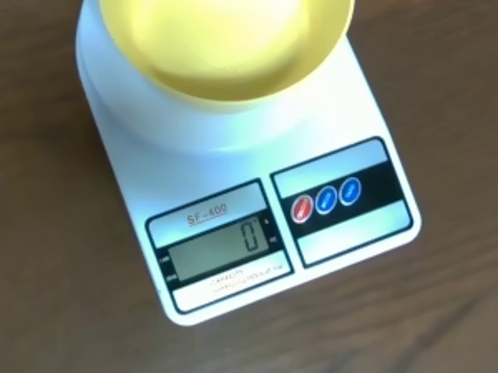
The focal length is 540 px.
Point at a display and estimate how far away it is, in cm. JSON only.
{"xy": [214, 249], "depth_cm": 29.2}
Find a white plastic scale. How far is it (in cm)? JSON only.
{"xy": [266, 189], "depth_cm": 29.6}
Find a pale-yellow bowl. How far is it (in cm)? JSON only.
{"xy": [224, 0], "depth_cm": 28.6}
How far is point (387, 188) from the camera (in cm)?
29.9
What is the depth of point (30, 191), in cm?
31.4
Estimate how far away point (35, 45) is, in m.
0.330
